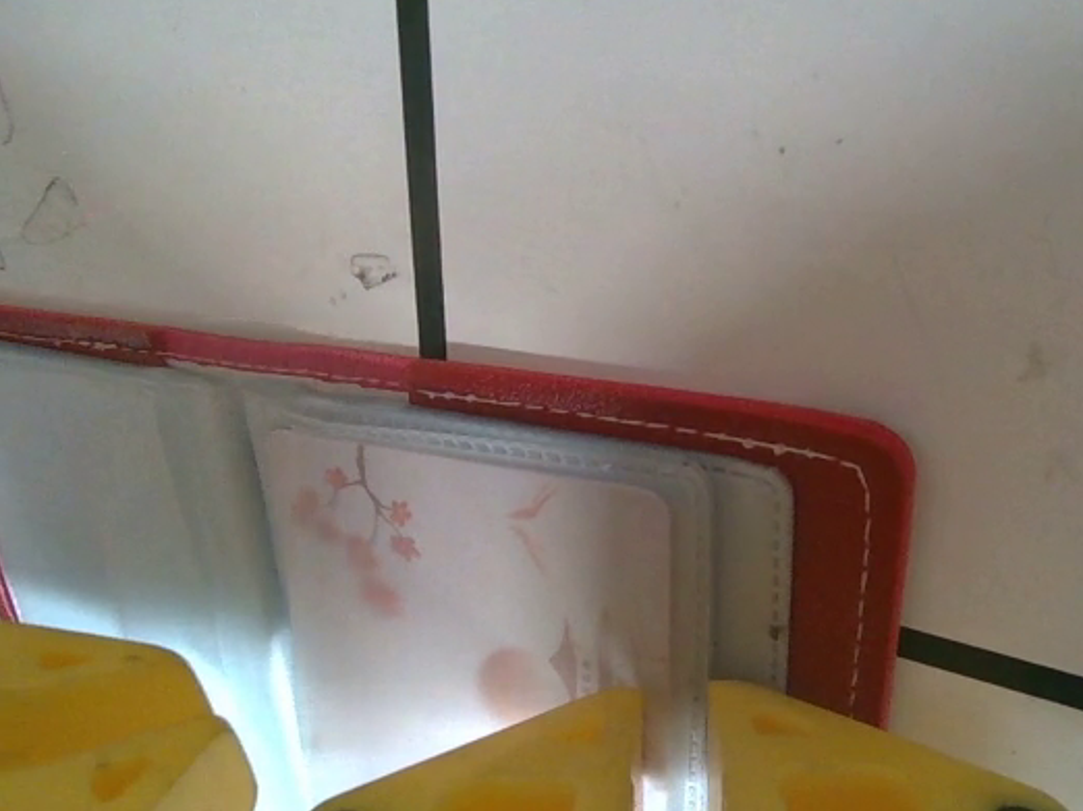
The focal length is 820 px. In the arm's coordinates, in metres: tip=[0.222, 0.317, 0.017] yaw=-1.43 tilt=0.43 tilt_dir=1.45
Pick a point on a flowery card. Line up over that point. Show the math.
Flowery card: at (467, 594)
Spot straight below the gripper: (677, 728)
Offset right in the picture: about -0.025 m
Offset up in the picture: about 0.013 m
Picture right, in the arm's axes = (cos(yaw), sin(yaw)) = (cos(-1.43), sin(-1.43)) = (0.140, -0.990)
Picture up, in the arm's axes = (-sin(yaw), cos(yaw)) = (0.990, 0.140)
Move = offset right * picture right + offset up * picture up = -0.025 * (0.140, -0.990) + 0.013 * (0.990, 0.140) = (0.009, 0.027) m
Target = tip + move = (0.222, 0.317) + (0.009, 0.027) = (0.231, 0.344) m
Length of the move = sqrt(0.009^2 + 0.027^2) = 0.028 m
Lined up to begin with (within 0.02 m)? 0.028 >= 0.02, so no
